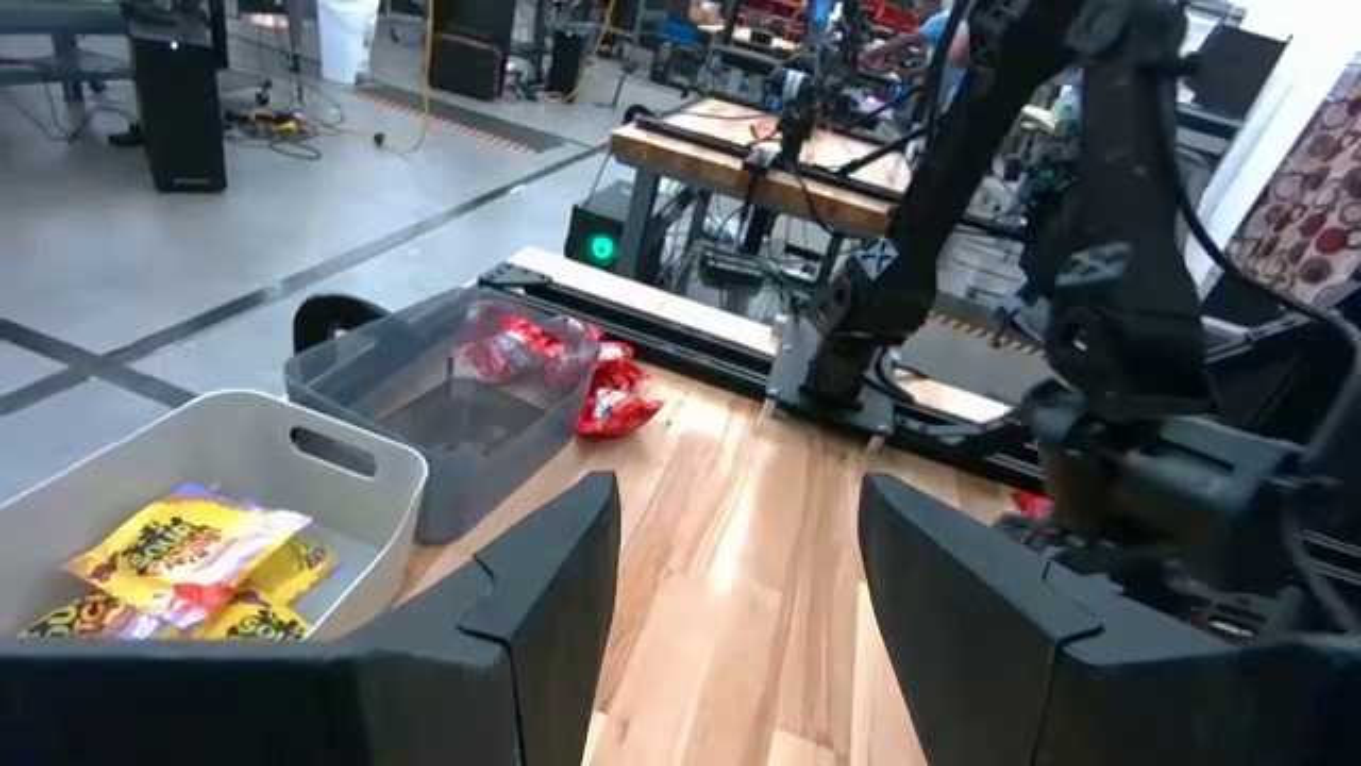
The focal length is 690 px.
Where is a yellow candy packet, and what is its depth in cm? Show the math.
Location: (294, 567)
Edges: (264, 593), (322, 546)
Apparent span = sqrt((322 - 264)**2 + (593 - 546)**2) = 75 px
Actual span ~ 3.8 cm
Depth = focal length * actual span / apparent span = 690 * 3.8 / 75 = 35.0 cm
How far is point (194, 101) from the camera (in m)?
2.728
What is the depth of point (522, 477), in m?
0.497
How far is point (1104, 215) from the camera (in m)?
0.386
